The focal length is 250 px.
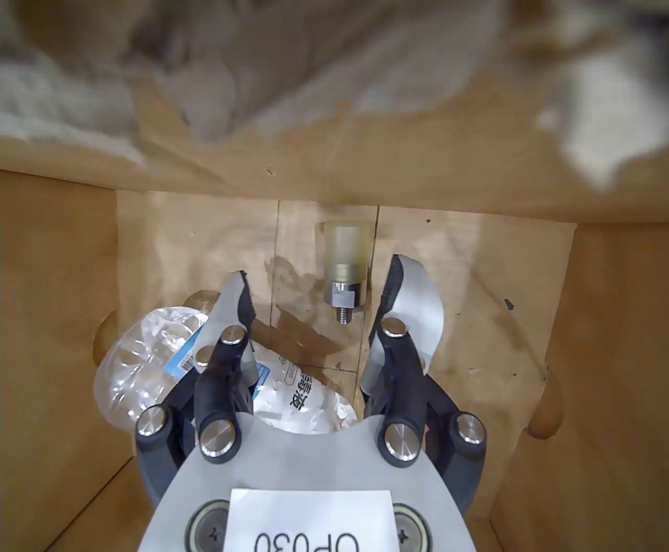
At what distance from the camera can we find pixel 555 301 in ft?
2.064

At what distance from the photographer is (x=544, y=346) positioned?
0.647 metres

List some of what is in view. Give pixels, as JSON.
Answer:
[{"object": "crumpled clear plastic bag", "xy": [133, 360]}]
